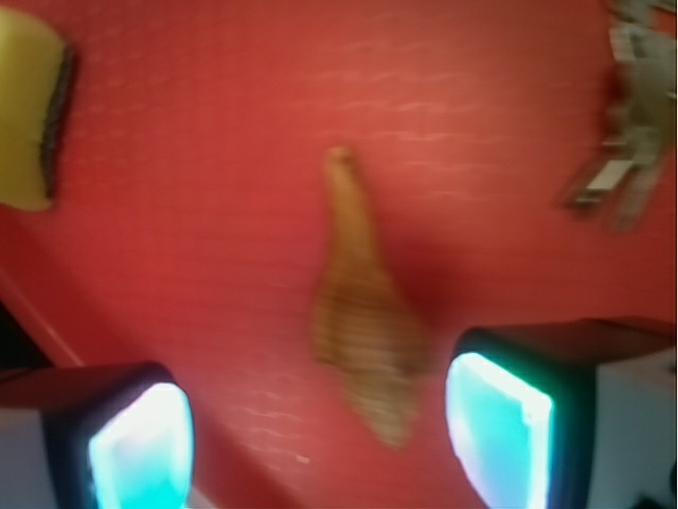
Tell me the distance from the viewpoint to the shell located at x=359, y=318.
around 88 mm
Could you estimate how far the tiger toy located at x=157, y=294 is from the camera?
not in this picture
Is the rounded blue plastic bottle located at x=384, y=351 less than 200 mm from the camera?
no rounded blue plastic bottle in this image
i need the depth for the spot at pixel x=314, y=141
around 105 mm
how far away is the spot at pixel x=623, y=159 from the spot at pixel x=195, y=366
around 152 mm
